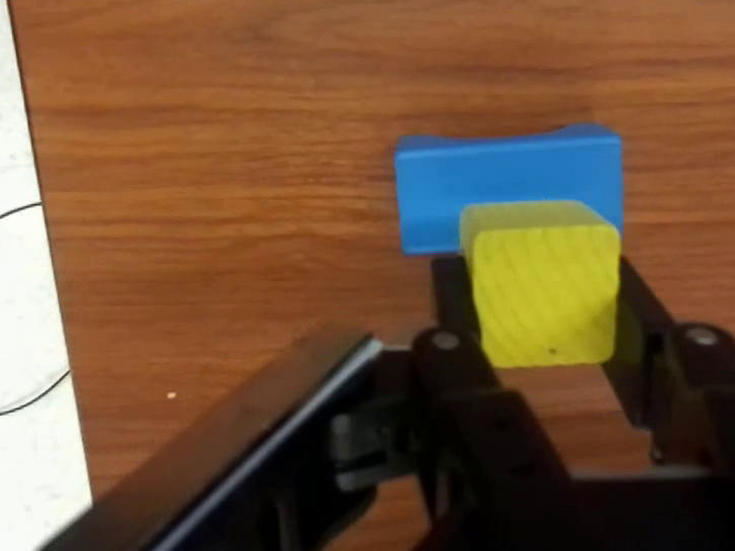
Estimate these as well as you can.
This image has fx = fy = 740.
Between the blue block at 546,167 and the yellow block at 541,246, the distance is 5.1 cm.
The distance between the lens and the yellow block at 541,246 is 15.0 cm.
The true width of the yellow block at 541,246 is 2.9 cm.
